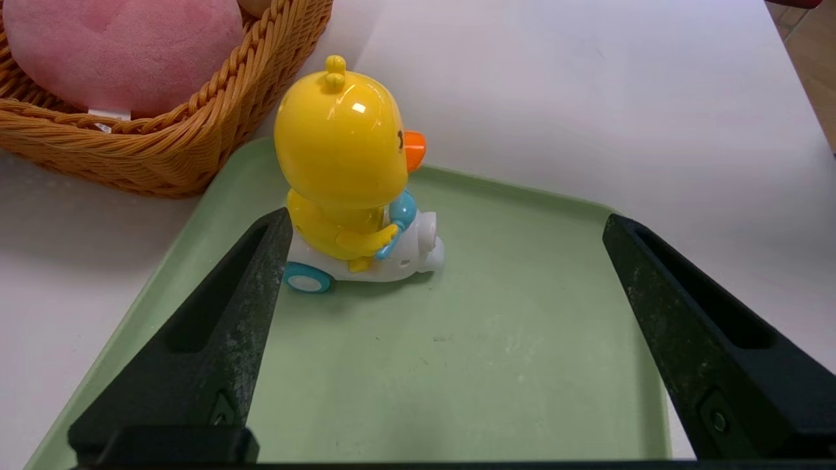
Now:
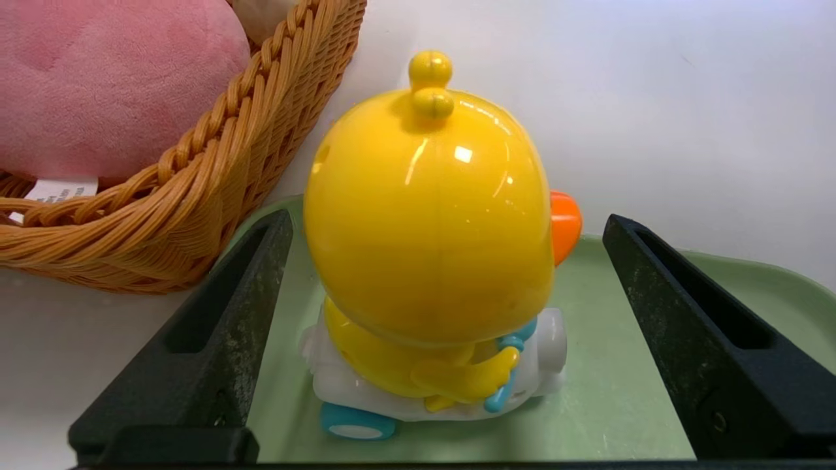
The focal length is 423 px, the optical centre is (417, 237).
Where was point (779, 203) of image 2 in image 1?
[630, 165]
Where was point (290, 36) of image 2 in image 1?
[272, 20]
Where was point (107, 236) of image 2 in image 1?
[160, 143]
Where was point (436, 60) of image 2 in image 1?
[338, 60]
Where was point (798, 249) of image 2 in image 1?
[631, 197]
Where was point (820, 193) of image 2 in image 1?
[660, 161]
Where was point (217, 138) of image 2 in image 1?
[223, 89]
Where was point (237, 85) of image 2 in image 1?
[236, 54]
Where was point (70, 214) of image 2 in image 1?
[138, 128]
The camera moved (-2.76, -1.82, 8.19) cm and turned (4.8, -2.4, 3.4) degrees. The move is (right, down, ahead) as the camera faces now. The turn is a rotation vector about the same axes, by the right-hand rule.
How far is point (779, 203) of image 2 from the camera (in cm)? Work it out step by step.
Match in image 1: (630, 165)
Lens distortion: small
Corrected for the turn = (630, 165) rotated by (-4.8, 2.4, -3.4) degrees = (646, 187)
Parallax in x = 646 - 779 = -133 px
Pixels from centre = 646 - 417 = 229 px
Depth = (focal length * move right - pixels from centre * move ahead) / parallax = (423 * (-2.76) - 229 * 8.19) / (-133) = (-1167.48 - 1875.51) / (-133) = -3042.99 / (-133) = 22.9 cm
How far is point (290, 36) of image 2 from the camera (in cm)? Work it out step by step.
Match in image 1: (272, 20)
Lens distortion: small
Corrected for the turn = (272, 20) rotated by (-4.8, 2.4, -3.4) degrees = (286, 73)
Parallax in y = 73 - 36 = 37 px
Pixels from centre = 73 - 237 = -164 px
Depth = (focal length * move down - pixels from centre * move ahead) / parallax = (423 * (-1.82) - (-164) * 8.19) / 37 = (-769.86 - (-1343.16)) / 37 = 573.3 / 37 = 15.5 cm
